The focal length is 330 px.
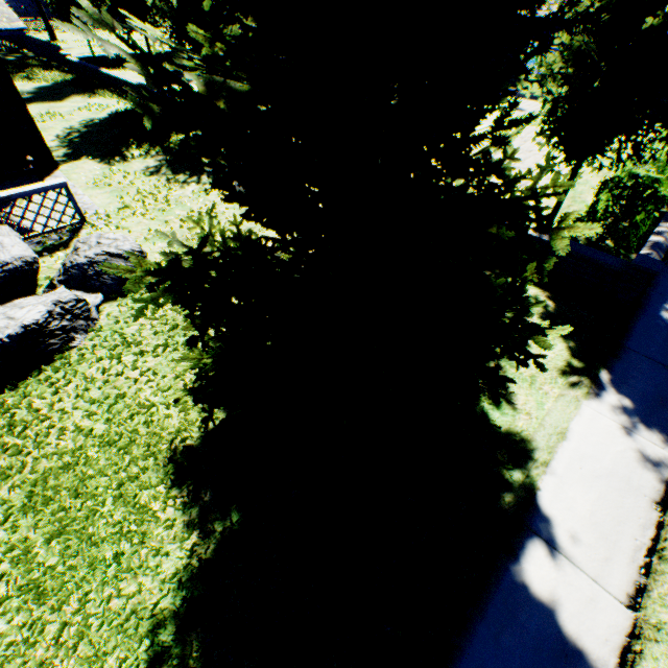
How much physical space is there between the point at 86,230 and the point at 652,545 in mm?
11797

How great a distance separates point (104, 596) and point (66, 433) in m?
2.20

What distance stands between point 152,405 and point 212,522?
196 centimetres

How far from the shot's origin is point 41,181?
1026 cm

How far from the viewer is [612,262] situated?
637 centimetres

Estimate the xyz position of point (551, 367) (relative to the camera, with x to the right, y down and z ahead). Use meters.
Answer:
(3.62, 0.56, 5.55)

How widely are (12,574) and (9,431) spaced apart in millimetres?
1925

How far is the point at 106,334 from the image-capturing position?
5754mm

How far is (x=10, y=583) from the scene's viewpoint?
11.2ft

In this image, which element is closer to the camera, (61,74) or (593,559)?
(593,559)

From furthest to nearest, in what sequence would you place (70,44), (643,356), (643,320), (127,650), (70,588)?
(70,44)
(643,320)
(643,356)
(70,588)
(127,650)

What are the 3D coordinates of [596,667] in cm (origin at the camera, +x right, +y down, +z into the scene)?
(237, 301, 301)

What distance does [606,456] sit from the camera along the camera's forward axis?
14.4ft

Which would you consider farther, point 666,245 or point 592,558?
point 666,245

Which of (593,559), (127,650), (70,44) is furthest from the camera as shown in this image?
(70,44)

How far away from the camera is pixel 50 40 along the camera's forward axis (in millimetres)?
33594

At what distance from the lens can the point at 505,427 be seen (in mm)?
4770

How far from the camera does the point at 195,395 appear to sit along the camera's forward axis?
416 cm

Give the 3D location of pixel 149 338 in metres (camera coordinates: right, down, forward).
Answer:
(-3.20, 0.08, 5.81)

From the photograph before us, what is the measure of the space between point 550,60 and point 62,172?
13.4 m

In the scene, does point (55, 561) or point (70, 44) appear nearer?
point (55, 561)

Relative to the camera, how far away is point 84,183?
10.2m

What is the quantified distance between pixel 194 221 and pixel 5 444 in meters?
3.88
